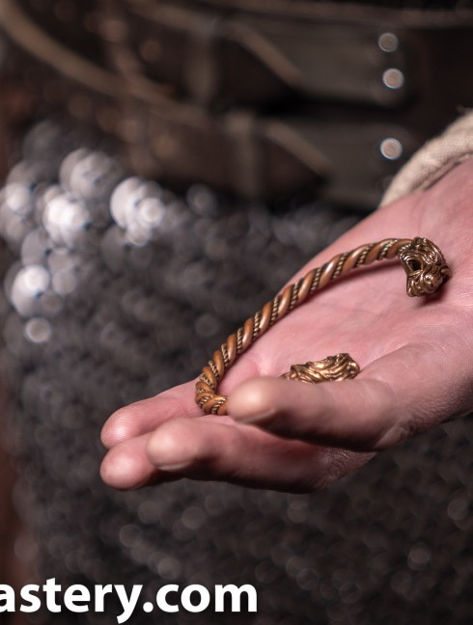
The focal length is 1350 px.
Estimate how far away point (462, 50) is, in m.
0.39
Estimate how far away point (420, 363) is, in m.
0.26
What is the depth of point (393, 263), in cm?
31.9
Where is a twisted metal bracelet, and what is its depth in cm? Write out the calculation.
Location: (297, 292)
Edge pixels: (195, 396), (434, 244)
Apparent size = sqrt((434 - 195)^2 + (396 - 244)^2) = 283 px
True size ≈ 6.3 cm
Depth = focal length * true size / apparent size = 1350 * 6.3 / 283 = 30.1 cm
